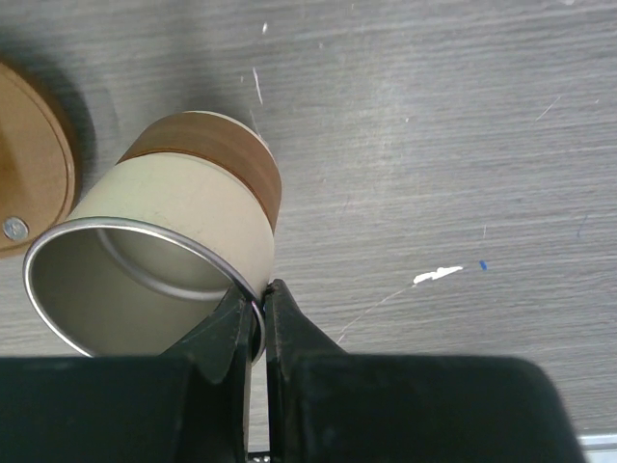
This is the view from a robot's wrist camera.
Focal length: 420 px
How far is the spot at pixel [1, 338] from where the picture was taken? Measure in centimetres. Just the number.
24.6
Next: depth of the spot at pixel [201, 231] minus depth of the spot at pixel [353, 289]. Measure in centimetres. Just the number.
-14.4
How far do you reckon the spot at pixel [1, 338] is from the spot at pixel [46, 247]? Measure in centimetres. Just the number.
18.4
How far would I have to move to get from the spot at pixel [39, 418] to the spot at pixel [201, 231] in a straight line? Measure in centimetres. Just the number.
8.6
